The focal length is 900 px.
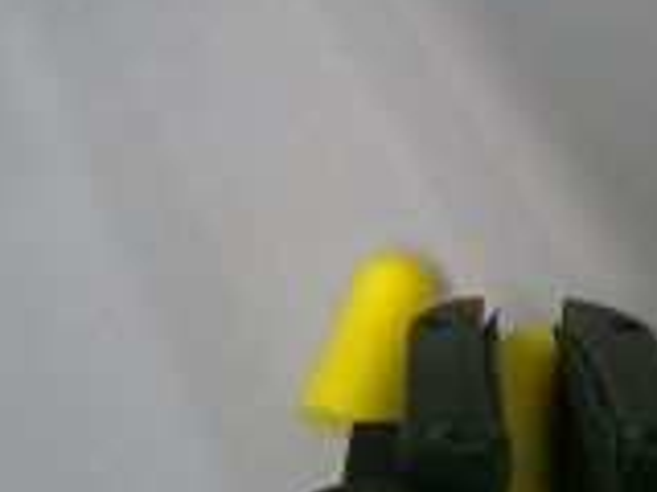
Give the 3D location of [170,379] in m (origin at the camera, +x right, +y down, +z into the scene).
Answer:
(-0.022, 0.019, 0.130)

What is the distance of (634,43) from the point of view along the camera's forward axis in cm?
13.0

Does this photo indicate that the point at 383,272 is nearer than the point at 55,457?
Yes

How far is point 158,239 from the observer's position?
0.463 feet

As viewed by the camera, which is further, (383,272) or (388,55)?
(388,55)

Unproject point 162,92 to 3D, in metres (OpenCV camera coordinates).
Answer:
(-0.027, -0.025, 0.153)

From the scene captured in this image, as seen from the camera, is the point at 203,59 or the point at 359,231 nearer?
the point at 359,231

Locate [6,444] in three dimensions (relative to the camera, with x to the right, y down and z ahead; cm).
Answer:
(-4.6, 2.9, 13.4)

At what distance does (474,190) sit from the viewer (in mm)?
128

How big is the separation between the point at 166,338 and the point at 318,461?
3.1 centimetres

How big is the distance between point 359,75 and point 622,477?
9.0 cm

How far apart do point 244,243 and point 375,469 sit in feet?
0.203

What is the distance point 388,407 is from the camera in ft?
0.297

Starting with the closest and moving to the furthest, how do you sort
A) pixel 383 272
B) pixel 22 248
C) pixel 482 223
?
pixel 383 272 → pixel 482 223 → pixel 22 248

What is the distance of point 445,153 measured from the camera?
132 millimetres

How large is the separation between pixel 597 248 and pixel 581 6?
41 mm

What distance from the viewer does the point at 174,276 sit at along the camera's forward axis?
0.451ft

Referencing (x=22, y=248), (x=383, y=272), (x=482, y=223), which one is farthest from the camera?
(x=22, y=248)

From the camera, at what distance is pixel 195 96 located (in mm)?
151

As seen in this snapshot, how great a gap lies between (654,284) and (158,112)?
8.4 cm

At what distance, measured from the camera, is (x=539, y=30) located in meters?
0.136

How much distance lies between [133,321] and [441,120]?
0.055 m

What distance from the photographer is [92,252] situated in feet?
0.472
